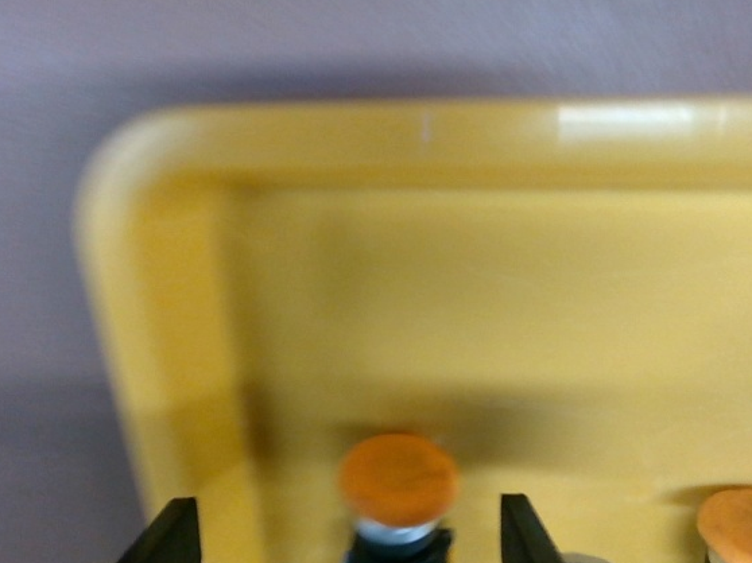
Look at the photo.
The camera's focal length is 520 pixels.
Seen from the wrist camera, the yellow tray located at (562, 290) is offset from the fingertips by 6 cm right.
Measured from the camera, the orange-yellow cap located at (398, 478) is 17 cm away.
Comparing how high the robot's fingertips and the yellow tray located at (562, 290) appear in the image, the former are lower.
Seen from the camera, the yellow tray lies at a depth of 16 cm.
